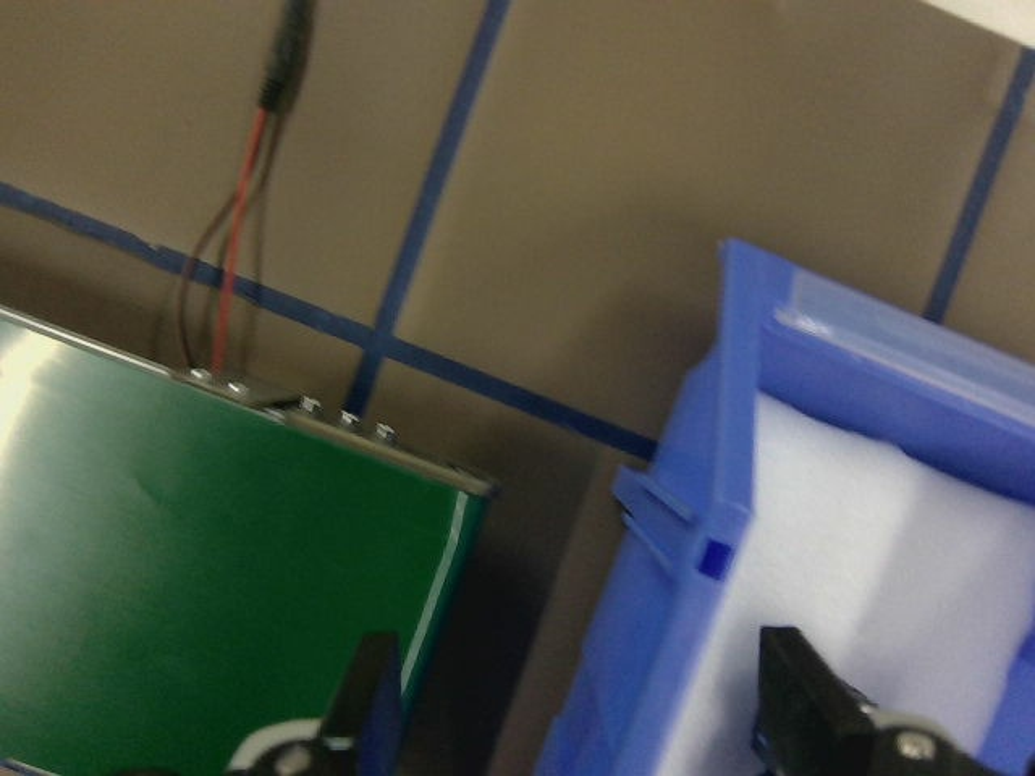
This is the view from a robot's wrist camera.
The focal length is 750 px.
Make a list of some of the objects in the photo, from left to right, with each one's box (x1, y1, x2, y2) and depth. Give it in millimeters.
green panel: [0, 320, 485, 776]; 274 mm
black cable connector: [259, 0, 314, 113]; 333 mm
blue plastic bin: [537, 241, 1035, 776]; 286 mm
white foam sheet: [660, 396, 1035, 776]; 327 mm

